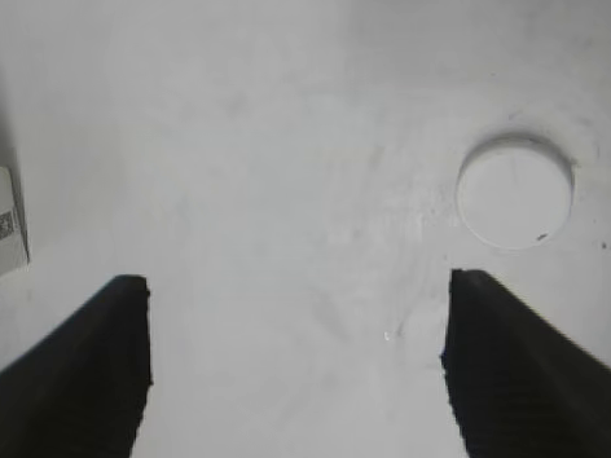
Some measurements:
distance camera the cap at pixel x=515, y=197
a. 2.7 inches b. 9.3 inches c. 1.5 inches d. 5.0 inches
b
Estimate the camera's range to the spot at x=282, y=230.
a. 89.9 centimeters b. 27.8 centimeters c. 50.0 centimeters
b
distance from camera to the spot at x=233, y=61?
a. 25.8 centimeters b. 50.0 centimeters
a
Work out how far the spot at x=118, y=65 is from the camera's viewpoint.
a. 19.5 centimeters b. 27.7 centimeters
b
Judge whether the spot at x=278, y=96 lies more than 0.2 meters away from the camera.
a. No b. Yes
b
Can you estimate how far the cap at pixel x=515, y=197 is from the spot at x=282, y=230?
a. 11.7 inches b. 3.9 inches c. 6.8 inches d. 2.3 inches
b
